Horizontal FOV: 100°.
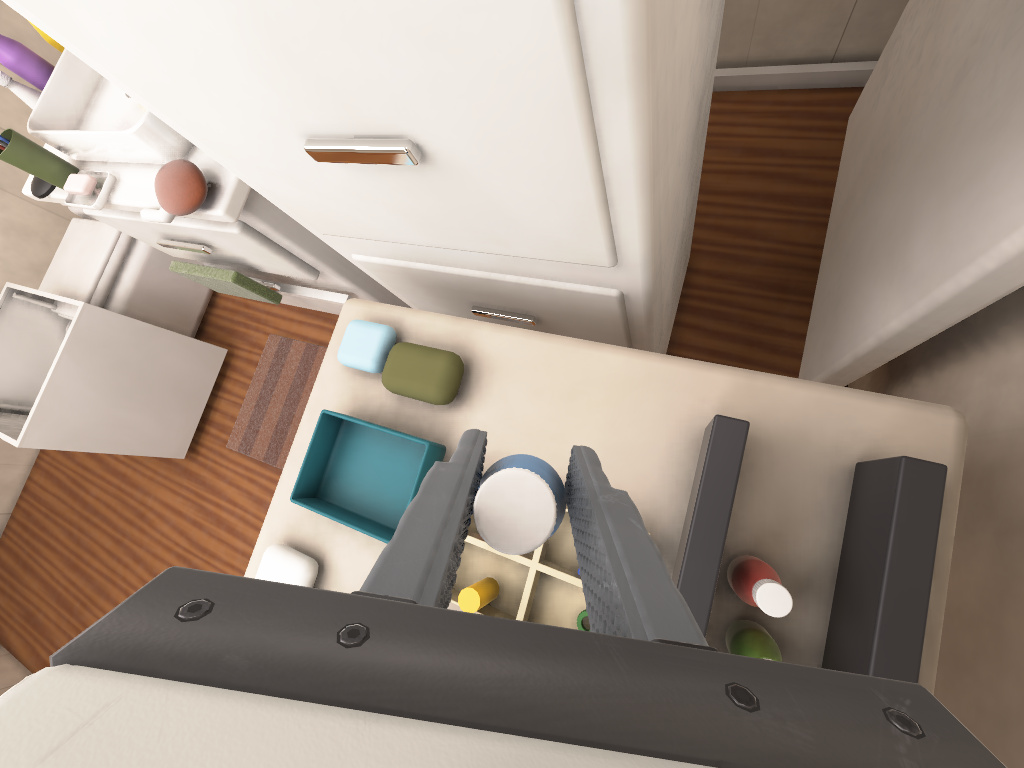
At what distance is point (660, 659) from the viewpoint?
68mm

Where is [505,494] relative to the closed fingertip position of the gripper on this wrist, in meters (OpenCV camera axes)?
(-0.009, -0.003, -0.074)

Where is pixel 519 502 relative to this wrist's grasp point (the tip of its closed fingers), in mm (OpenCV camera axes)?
(-5, -1, -74)

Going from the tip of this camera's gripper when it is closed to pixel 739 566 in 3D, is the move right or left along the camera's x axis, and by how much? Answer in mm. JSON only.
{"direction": "right", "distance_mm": 210}

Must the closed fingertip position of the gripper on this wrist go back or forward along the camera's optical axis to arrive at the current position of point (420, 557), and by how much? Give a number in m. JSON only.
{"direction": "back", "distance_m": 0.104}

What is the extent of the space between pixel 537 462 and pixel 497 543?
0.204ft

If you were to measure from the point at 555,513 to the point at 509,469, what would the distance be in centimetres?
1.9

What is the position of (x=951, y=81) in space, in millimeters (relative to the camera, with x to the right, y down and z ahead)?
(620, -427, 603)

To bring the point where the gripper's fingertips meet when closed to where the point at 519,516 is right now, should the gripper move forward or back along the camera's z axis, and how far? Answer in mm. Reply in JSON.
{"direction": "back", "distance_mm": 75}

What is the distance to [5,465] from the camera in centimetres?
213.7

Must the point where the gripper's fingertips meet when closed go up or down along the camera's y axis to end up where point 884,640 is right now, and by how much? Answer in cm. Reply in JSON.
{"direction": "down", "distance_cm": 15.6}

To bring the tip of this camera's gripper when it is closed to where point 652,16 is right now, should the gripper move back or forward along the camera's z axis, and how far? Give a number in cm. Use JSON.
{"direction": "forward", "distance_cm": 6.5}

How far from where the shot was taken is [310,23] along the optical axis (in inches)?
12.41

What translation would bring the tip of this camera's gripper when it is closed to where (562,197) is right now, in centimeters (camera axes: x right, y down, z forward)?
(4.4, -22.6, 22.8)

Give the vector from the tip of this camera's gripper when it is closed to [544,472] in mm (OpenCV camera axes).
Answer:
(6, -1, -29)

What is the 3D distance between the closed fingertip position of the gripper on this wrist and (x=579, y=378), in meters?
0.344

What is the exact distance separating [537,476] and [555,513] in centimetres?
1.2

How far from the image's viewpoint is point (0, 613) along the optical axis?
204.3 centimetres

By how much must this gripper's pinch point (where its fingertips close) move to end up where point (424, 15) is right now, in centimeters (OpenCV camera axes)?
(-6.5, -28.1, 7.8)

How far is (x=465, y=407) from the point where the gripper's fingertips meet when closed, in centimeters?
37.9
